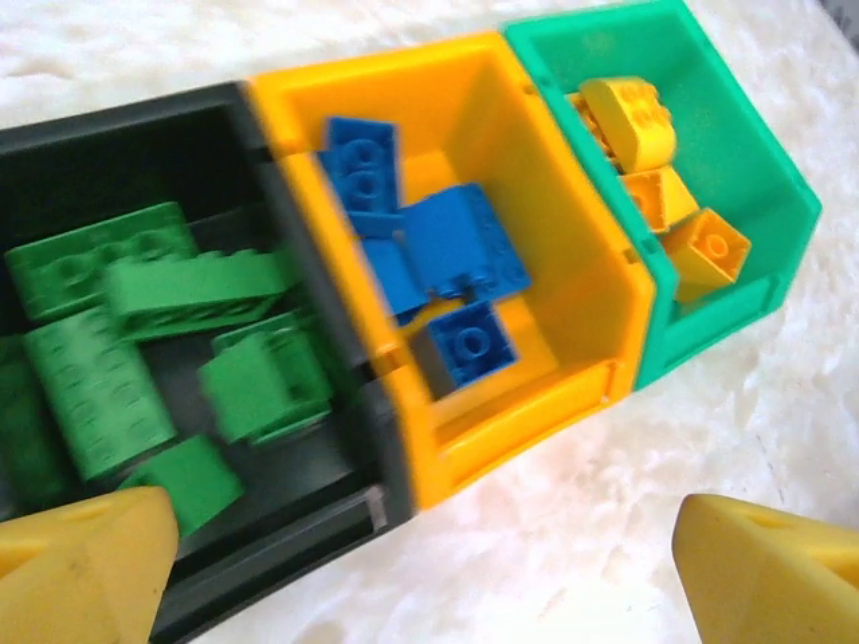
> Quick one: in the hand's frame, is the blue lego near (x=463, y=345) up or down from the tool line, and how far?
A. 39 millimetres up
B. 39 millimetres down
B
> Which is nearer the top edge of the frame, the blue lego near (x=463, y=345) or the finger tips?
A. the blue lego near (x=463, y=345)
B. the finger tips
A
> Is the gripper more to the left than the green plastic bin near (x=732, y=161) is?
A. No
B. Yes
B
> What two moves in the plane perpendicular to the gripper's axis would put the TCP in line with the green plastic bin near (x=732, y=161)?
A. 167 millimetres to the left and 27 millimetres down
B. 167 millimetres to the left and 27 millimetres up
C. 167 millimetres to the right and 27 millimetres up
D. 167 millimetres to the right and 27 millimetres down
C
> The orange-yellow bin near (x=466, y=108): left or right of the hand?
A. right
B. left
A
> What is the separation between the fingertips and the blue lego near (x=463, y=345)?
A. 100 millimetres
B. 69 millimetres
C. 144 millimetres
C
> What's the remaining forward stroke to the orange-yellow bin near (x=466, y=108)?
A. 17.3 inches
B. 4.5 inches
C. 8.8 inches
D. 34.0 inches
C
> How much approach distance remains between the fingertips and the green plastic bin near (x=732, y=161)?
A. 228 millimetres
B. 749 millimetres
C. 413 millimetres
A
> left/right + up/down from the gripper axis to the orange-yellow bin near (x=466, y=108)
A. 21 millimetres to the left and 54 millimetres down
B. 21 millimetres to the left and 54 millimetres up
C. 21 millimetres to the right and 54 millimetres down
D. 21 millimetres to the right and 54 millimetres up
D
